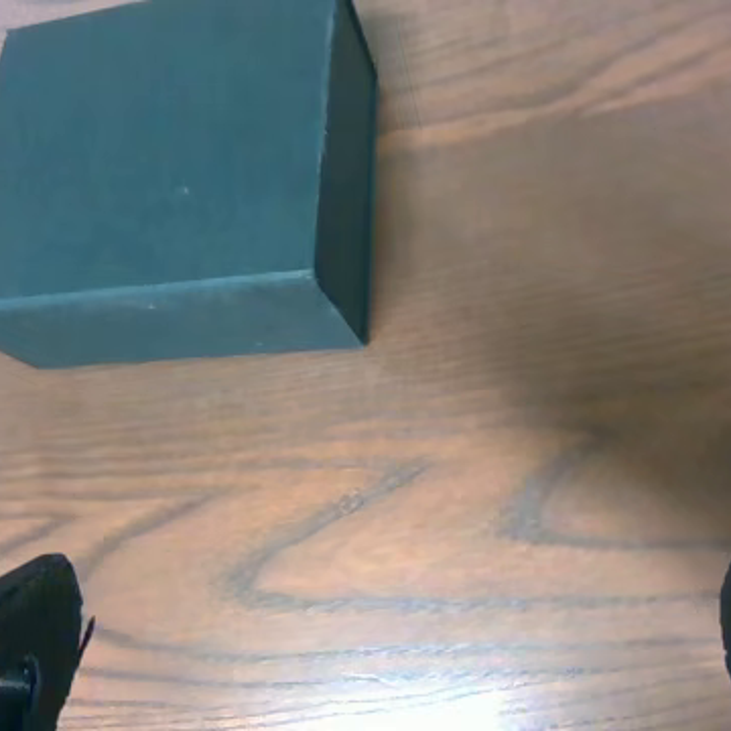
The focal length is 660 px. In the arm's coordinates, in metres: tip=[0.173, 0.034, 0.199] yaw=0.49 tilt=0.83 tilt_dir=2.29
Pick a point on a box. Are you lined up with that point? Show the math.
Box: at (163, 220)
Spot straight below the gripper: (508, 617)
Error right in the picture ≈ -0.136 m
Error up in the picture ≈ 0.164 m
Picture right, in the arm's axes = (cos(yaw), sin(yaw)) = (cos(0.49), sin(0.49)) = (0.882, 0.471)
Picture up, in the arm's axes = (-sin(yaw), cos(yaw)) = (-0.471, 0.882)
Move = error right × picture right + error up × picture up = -0.136 × (0.882, 0.471) + 0.164 × (-0.471, 0.882) = (-0.197, 0.081) m
New position = tip + move = (0.173, 0.034) + (-0.197, 0.081) = (-0.024, 0.115) m
Distance to move = √((-0.197)² + 0.081²) = 0.213 m
Lined up (within 0.02 m)? 0.213 ≥ 0.02, so no
